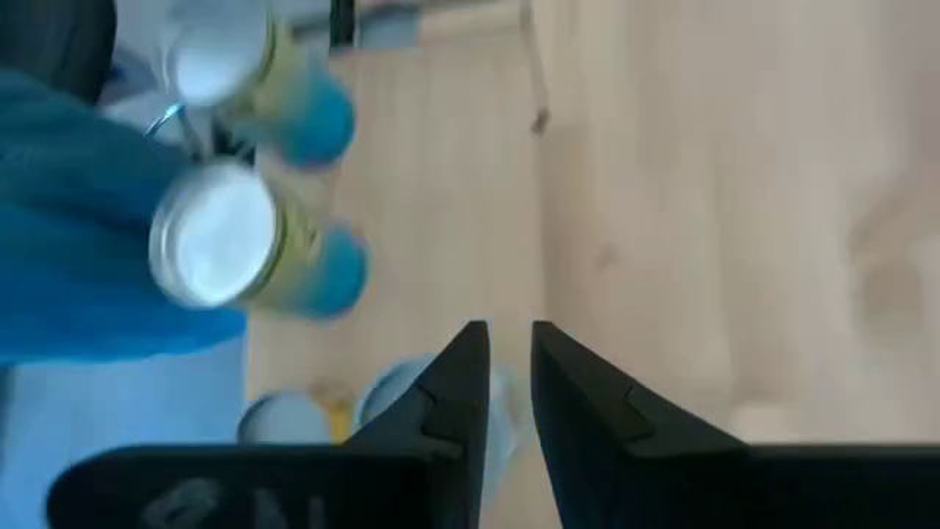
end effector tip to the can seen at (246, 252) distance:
146 millimeters
